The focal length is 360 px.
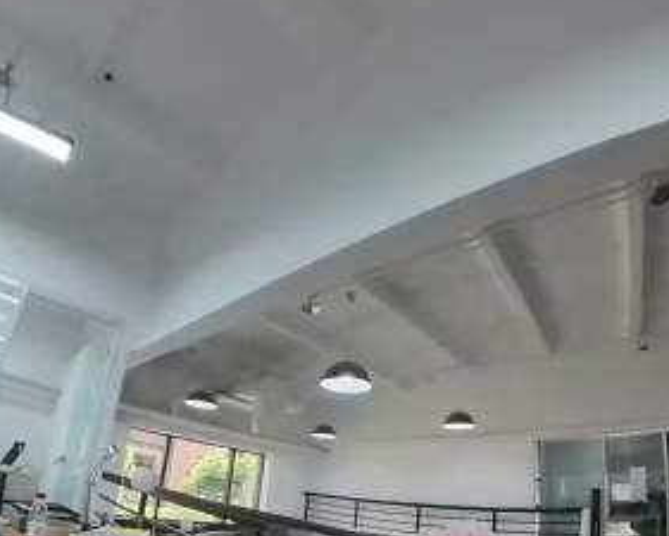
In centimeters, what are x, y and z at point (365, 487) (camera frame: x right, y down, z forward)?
(61.0, 341.2, 507.4)

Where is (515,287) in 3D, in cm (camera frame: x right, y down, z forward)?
(192.2, 14.7, 378.5)

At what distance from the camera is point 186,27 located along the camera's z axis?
2155mm

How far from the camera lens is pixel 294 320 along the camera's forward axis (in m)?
4.451

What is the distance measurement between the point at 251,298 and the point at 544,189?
1.495 m

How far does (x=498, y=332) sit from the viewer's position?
14.618 ft

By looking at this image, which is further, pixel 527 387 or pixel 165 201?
pixel 527 387

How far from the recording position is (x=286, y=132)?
8.219ft

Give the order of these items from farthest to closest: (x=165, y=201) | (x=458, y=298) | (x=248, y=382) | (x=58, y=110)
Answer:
(x=248, y=382), (x=458, y=298), (x=165, y=201), (x=58, y=110)

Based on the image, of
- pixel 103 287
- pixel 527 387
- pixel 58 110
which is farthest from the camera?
pixel 527 387

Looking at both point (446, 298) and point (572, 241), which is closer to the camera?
point (572, 241)

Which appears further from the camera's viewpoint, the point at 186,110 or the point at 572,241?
the point at 572,241

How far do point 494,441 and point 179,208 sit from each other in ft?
16.384

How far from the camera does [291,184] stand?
2.161m

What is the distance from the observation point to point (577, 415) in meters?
4.190

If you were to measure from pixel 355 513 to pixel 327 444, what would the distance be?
1225mm

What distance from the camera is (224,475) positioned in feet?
15.270

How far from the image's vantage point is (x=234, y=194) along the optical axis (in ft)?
8.795

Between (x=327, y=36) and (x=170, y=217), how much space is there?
2189 mm

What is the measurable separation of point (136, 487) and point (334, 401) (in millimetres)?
4487

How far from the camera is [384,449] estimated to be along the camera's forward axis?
5.326 meters

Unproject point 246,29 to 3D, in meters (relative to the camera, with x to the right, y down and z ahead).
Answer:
(-0.507, -1.589, 2.214)

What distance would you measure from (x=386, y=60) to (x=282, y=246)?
1.253 metres
